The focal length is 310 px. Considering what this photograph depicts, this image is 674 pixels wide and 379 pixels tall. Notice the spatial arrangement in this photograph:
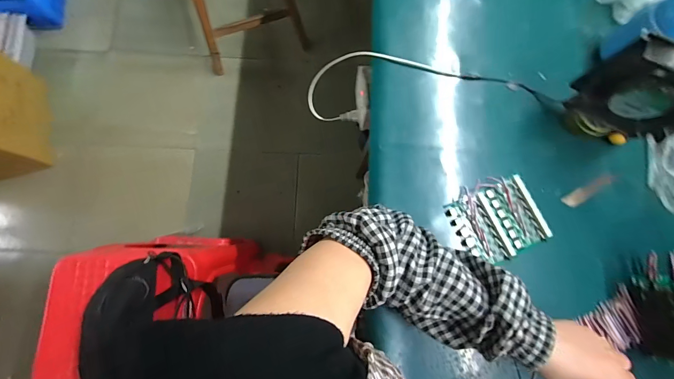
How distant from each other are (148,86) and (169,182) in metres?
0.373

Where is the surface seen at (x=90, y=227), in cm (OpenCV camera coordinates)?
(-94.6, 14.5, 117.8)

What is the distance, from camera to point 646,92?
14.78 inches

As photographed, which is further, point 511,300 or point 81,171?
point 81,171

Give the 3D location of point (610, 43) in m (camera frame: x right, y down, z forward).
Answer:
(0.454, -0.243, 0.510)

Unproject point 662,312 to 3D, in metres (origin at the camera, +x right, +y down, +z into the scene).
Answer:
(0.417, 0.157, 0.393)

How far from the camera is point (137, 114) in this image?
1162mm

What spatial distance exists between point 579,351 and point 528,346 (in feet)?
0.185

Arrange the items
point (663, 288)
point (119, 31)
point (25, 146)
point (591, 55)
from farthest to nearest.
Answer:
point (119, 31) → point (25, 146) → point (591, 55) → point (663, 288)

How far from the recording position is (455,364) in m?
0.408

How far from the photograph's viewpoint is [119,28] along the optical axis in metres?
1.264

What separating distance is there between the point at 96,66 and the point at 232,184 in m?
0.627

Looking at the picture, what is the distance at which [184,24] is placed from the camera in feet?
3.902

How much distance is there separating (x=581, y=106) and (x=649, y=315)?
295 mm

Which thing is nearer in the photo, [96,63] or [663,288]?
[663,288]

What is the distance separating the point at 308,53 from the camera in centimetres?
122.8

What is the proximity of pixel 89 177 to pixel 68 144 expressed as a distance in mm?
133

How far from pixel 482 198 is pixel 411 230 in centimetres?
15.5

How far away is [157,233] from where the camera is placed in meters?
1.276

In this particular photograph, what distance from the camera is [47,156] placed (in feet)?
3.720

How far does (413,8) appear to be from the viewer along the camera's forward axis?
1.652 feet

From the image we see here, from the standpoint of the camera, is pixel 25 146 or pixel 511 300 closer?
pixel 511 300

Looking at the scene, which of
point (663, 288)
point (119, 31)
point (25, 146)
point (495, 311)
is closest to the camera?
point (495, 311)
